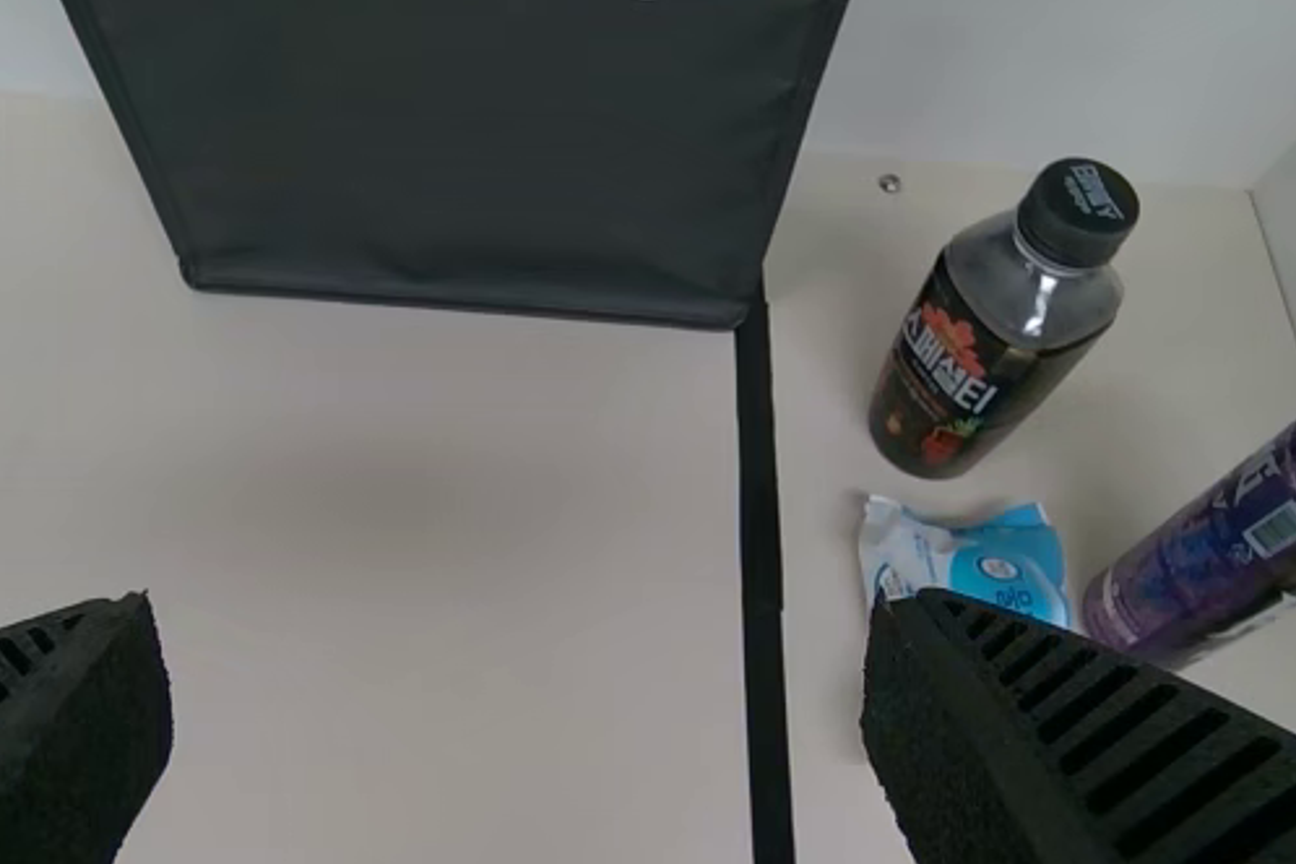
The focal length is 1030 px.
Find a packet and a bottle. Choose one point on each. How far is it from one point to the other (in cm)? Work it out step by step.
Packet: at (974, 558), depth ≈ 43.0 cm
Bottle: at (990, 352), depth ≈ 41.5 cm
Gap across the image ≈ 8.4 cm
Depth gap = 43.0 - 41.5 = 1.5 cm
Straight-line distance = √(gap across the image² + depth gap²) = √(8.4² + 1.5²) = 8.5 cm
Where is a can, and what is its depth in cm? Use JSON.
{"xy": [1255, 550], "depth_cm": 38.1}
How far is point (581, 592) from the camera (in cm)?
46.7
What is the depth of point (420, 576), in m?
0.464
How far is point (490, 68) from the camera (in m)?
0.403
